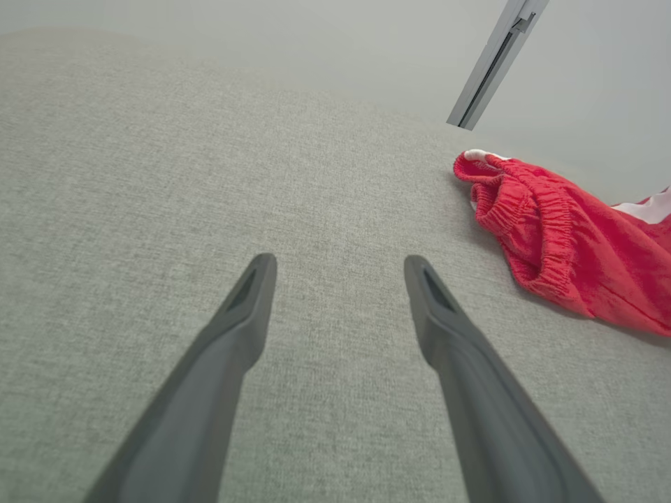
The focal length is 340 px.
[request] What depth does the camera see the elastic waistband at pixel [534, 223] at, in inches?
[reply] 8.2
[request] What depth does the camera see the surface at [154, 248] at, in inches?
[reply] 6.7
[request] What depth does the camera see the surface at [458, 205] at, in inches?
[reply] 10.4
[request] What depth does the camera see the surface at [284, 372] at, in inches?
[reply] 5.8
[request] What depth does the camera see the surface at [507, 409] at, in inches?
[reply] 2.4
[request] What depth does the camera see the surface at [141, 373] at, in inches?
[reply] 5.3
